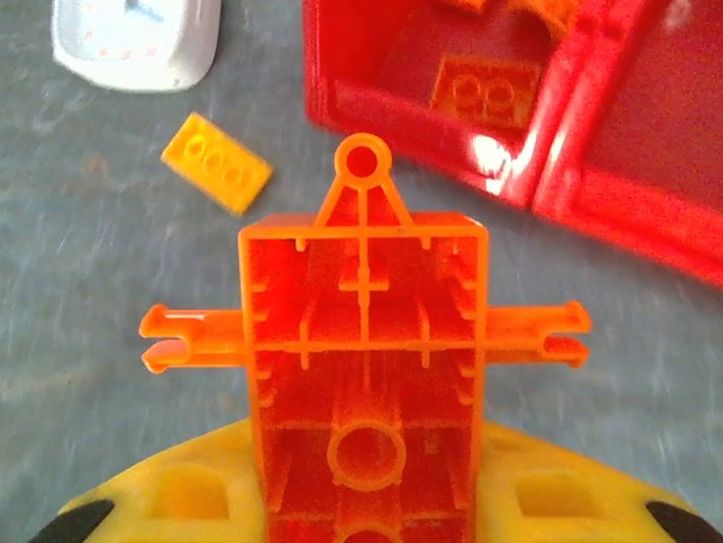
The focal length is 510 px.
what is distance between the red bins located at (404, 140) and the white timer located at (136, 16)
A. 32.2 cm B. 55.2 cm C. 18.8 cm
C
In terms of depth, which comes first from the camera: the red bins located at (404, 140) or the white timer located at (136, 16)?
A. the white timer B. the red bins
B
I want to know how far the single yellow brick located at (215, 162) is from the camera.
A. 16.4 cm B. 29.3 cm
B
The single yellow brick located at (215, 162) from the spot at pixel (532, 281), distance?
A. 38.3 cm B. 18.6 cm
B
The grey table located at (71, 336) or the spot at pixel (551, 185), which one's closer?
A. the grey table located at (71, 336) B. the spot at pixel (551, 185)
B
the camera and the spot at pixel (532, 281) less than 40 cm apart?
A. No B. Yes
B
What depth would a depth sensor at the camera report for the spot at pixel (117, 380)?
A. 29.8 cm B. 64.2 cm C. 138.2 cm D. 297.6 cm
A
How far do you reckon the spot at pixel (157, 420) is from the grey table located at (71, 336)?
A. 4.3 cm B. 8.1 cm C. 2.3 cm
B
